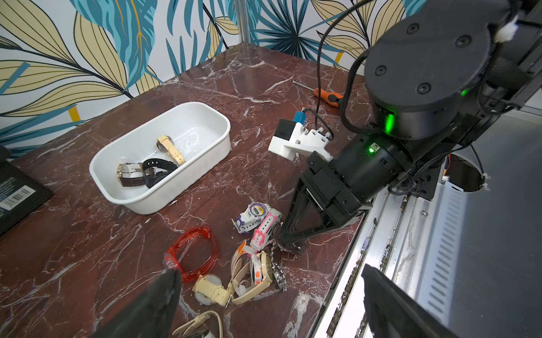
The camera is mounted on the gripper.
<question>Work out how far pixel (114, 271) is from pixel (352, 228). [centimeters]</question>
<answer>38 centimeters.</answer>
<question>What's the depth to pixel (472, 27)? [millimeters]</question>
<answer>100 millimeters.</answer>
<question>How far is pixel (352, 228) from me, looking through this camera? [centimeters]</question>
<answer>32 centimeters.</answer>
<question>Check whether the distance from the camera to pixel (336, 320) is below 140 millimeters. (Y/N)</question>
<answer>N.</answer>
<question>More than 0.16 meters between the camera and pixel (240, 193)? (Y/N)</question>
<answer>Y.</answer>
